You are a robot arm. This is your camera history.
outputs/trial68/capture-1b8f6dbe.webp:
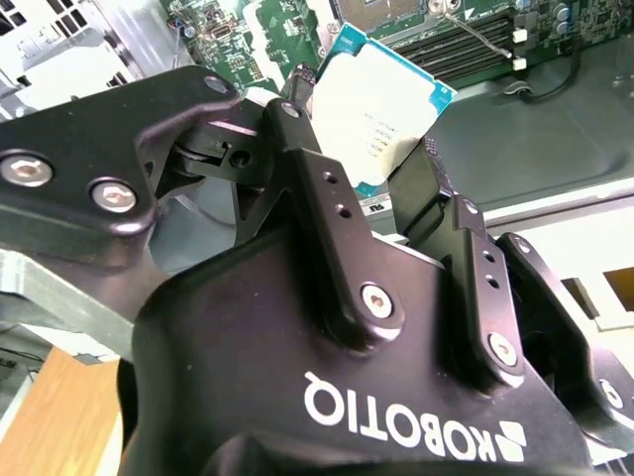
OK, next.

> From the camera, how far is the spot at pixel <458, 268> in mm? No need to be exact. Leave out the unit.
86
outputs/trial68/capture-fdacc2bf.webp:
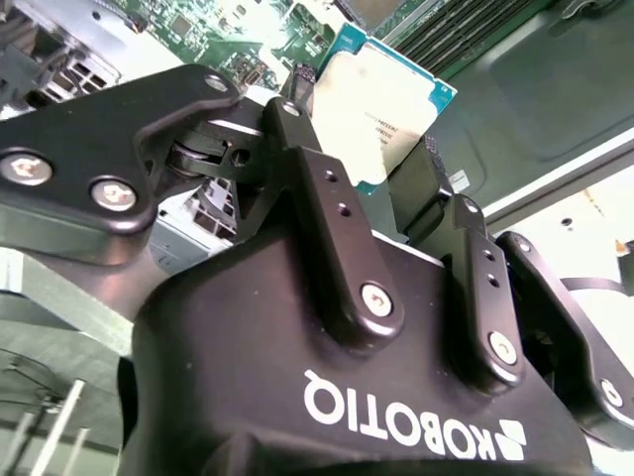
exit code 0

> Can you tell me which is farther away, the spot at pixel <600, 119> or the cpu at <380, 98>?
spot at pixel <600, 119>
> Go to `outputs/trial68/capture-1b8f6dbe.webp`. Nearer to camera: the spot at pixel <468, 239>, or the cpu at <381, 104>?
spot at pixel <468, 239>
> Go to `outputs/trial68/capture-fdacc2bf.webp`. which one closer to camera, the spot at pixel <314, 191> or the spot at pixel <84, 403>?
spot at pixel <314, 191>
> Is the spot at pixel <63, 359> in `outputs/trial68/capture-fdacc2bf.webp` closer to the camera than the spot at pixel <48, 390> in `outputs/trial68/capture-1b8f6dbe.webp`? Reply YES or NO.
NO
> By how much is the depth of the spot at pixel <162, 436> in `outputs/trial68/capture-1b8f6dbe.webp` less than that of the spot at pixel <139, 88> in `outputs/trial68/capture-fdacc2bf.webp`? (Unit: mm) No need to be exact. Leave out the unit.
36
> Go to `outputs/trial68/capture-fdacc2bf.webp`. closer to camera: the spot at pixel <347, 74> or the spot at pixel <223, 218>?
spot at pixel <347, 74>
